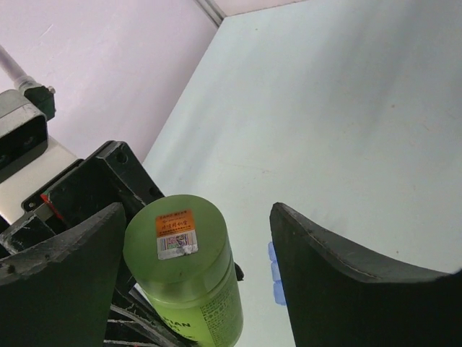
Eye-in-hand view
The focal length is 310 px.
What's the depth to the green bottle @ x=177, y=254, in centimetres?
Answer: 13.3 centimetres
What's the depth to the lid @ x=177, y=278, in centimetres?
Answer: 12.7 centimetres
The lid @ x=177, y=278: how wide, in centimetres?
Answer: 4.6 centimetres
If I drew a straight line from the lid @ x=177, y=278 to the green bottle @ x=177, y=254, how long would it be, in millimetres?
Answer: 10 millimetres
